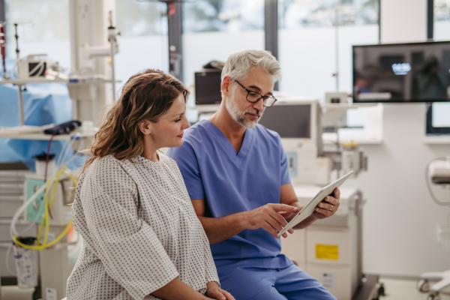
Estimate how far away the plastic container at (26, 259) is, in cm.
230.9
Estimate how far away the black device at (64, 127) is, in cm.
235.5
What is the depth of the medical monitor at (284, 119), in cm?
250.8
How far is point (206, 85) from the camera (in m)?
2.586
